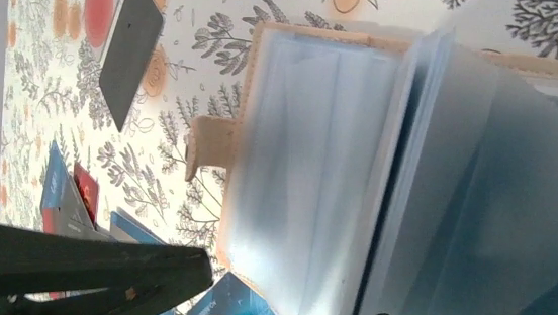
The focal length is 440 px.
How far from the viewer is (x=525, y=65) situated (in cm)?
10.4

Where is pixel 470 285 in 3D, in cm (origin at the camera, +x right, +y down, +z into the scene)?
(4.9, 3.3, 10.7)

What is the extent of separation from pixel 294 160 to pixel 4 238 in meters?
0.088

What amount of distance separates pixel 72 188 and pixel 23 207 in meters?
0.181

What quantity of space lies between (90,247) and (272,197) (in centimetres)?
6.8

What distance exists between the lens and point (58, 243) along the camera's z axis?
110mm

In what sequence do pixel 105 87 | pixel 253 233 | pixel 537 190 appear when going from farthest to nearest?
pixel 105 87 > pixel 253 233 > pixel 537 190

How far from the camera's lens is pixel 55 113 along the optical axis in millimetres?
392

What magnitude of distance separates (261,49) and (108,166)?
17.8 cm

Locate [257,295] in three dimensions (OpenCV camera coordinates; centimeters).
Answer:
(-0.9, 5.8, 18.1)

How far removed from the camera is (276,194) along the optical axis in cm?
16.0

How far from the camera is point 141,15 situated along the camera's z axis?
0.859ft

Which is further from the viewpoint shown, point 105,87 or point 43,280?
point 105,87

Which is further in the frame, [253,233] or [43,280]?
[253,233]

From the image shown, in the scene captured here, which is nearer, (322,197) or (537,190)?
(537,190)

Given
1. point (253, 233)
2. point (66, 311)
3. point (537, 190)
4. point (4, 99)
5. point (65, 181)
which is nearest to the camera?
point (537, 190)

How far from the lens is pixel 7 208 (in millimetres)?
548

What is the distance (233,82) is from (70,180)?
0.230 meters

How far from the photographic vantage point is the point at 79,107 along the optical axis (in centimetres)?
34.4

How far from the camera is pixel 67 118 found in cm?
36.7

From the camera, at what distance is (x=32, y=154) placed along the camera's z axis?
0.454 metres

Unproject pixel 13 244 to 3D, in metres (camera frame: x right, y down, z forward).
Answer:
(-0.065, 0.021, 0.106)

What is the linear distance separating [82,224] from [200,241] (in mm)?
163
